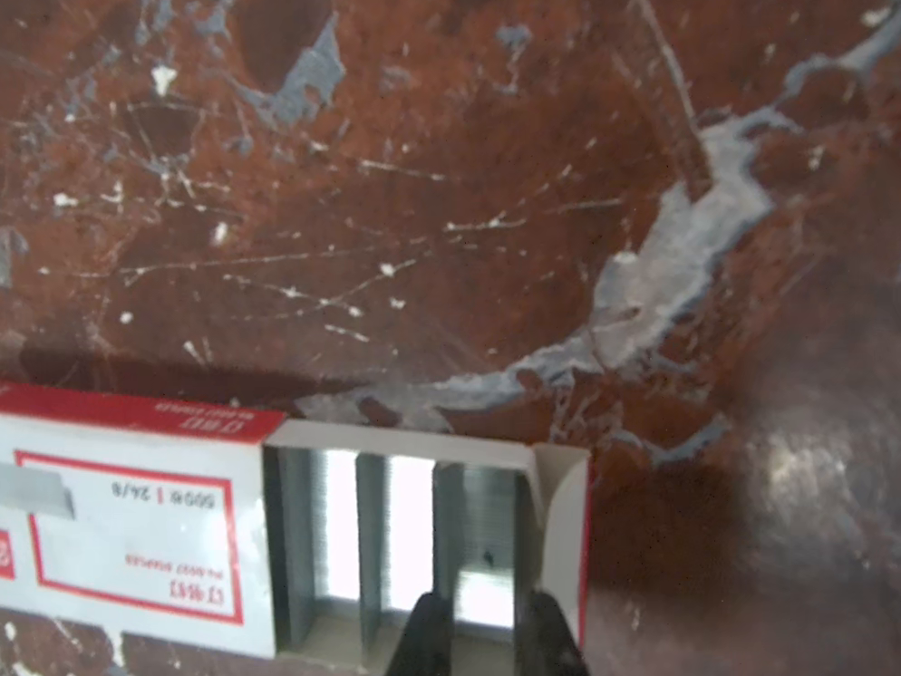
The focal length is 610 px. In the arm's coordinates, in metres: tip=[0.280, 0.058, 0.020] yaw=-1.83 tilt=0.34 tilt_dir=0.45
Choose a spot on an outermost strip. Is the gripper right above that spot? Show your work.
Outermost strip: pixel (481, 505)
Going straight down, the gripper lands at: (481, 585)
Gap right in the picture ≈ 0.000 m
Gap up in the picture ≈ 0.013 m
Picture right, in the arm's axes = (cos(yaw), sin(yaw)) = (cos(-1.83), sin(-1.83)) = (-0.256, -0.967)
Picture up, in the arm's axes = (-sin(yaw), cos(yaw)) = (0.967, -0.256)
Move = gap right × picture right + gap up × picture up = 0.000 × (-0.256, -0.967) + 0.013 × (0.967, -0.256) = (0.013, -0.003) m
Goal = tip + move = (0.280, 0.058) + (0.013, -0.003) = (0.293, 0.055) m
Length of the move = √(0.013² + (-0.003)²) = 0.013 m
Lined up (within 0.02 m)? 0.013 < 0.02, so yes
